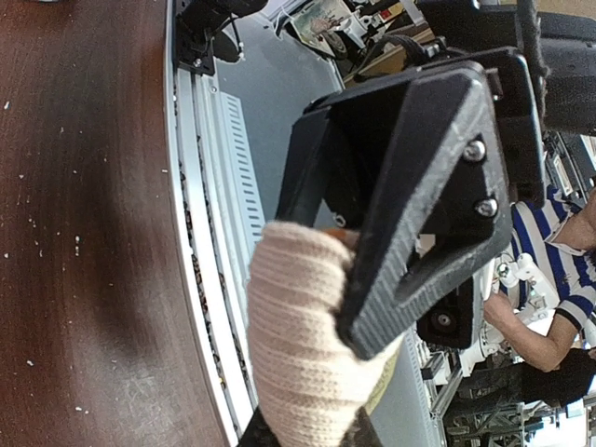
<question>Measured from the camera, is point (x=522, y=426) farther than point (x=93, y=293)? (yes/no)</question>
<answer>Yes</answer>
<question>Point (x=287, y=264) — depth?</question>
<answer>6.5 cm</answer>
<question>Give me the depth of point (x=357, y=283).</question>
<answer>6.7 cm</answer>
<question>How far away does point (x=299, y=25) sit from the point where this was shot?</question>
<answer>69.4 cm</answer>
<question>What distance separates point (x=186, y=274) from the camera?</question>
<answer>29.4 cm</answer>
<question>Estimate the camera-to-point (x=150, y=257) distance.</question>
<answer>26.9 cm</answer>
